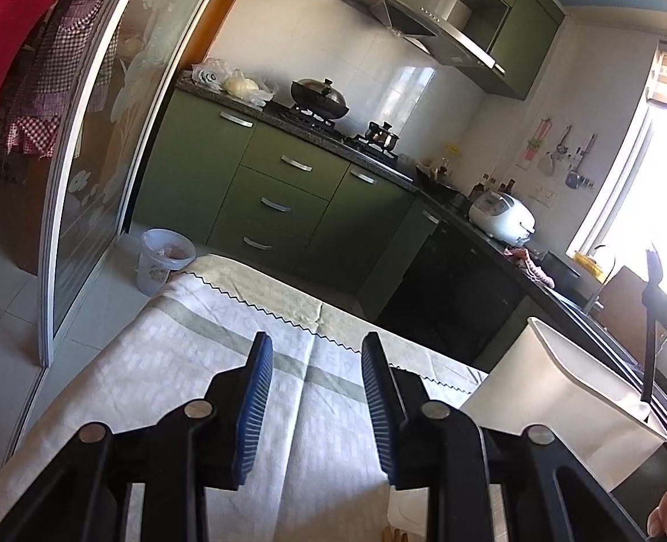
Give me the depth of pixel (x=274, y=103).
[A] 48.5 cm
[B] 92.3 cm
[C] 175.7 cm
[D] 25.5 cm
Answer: C
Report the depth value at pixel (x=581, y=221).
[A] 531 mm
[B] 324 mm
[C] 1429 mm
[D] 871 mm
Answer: C
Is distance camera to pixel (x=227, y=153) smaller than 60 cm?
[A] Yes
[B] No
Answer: B
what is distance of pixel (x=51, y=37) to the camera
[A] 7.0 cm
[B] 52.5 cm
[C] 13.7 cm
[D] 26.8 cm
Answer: B
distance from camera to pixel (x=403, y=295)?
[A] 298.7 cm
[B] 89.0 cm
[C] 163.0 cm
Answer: C
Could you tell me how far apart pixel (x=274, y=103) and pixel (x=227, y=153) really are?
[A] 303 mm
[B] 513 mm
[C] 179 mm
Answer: B
